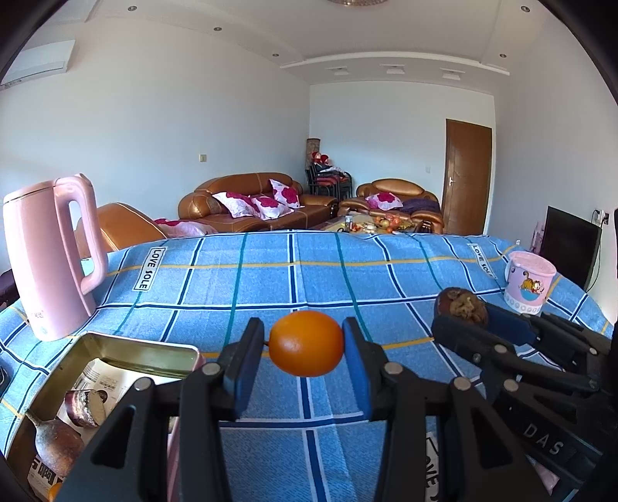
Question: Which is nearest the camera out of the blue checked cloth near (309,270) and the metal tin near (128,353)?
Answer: Depth-wise, of the blue checked cloth near (309,270) and the metal tin near (128,353), the nearer is the metal tin.

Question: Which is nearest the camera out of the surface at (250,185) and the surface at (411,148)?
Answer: Depth-wise, of the surface at (250,185) and the surface at (411,148), the nearer is the surface at (250,185).

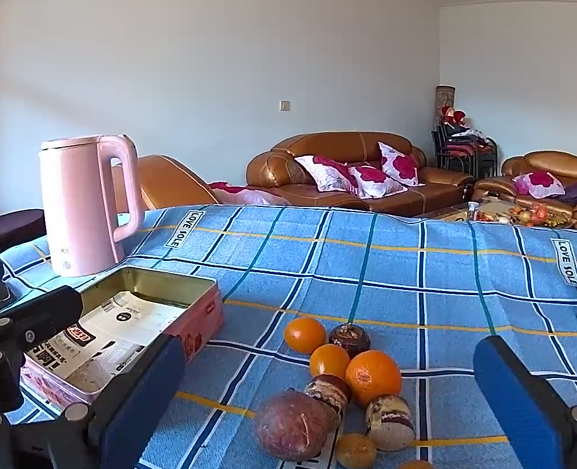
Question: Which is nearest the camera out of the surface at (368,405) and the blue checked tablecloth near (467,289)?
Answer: Depth-wise, of the surface at (368,405) and the blue checked tablecloth near (467,289), the nearer is the surface at (368,405).

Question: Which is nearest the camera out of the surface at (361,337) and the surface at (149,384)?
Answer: Depth-wise, of the surface at (361,337) and the surface at (149,384), the nearer is the surface at (149,384).

